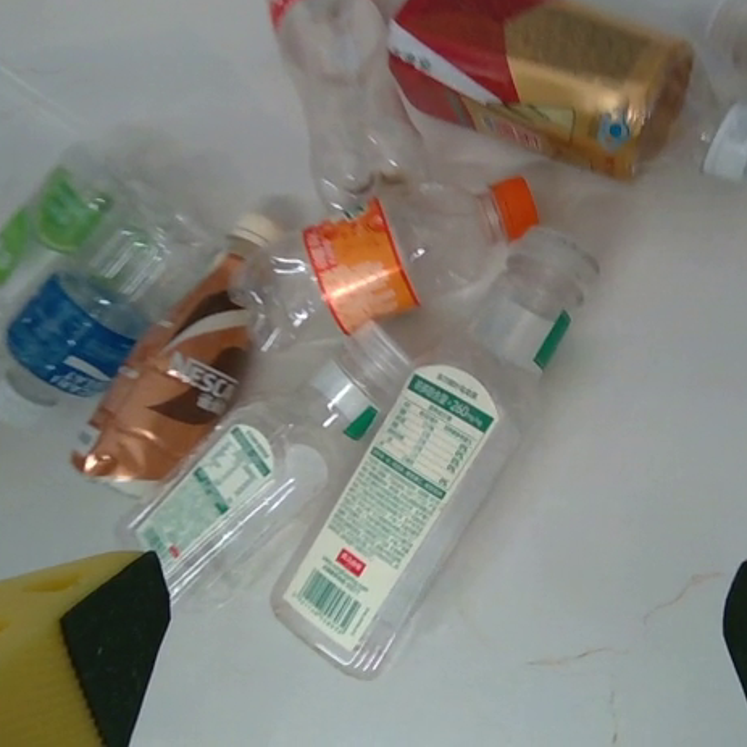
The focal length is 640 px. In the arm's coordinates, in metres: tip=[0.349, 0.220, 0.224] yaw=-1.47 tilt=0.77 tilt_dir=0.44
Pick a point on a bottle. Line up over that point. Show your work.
Bottle: at (352, 586)
Going straight down, the gripper lands at: (585, 543)
Error right in the image ≈ -0.085 m
Error up in the image ≈ -0.016 m
Image right, in the arm's axes = (cos(yaw), sin(yaw)) = (cos(-1.47), sin(-1.47)) = (0.101, -0.995)
Image up, in the arm's axes = (-sin(yaw), cos(yaw)) = (0.995, 0.101)
Move = error right × image right + error up × image up = -0.085 × (0.101, -0.995) + (-0.016) × (0.995, 0.101) = (-0.025, 0.083) m
Goal = tip + move = (0.349, 0.220) + (-0.025, 0.083) = (0.324, 0.303) m
Distance to move = √((-0.025)² + 0.083²) = 0.087 m
Already lined up (within 0.02 m)? 0.087 ≥ 0.02, so no
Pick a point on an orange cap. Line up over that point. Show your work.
Orange cap: at (513, 197)
Going straight down, the gripper lands at: (585, 543)
Error right in the image ≈ -0.024 m
Error up in the image ≈ 0.163 m
Image right, in the arm's axes = (cos(yaw), sin(yaw)) = (cos(-1.47), sin(-1.47)) = (0.101, -0.995)
Image up, in the arm's axes = (-sin(yaw), cos(yaw)) = (0.995, 0.101)
Move = error right × image right + error up × image up = -0.024 × (0.101, -0.995) + 0.163 × (0.995, 0.101) = (0.160, 0.040) m
Goal = tip + move = (0.349, 0.220) + (0.160, 0.040) = (0.509, 0.260) m
Distance to move = √(0.160² + 0.040²) = 0.165 m
Already lined up (within 0.02 m)? 0.165 ≥ 0.02, so no
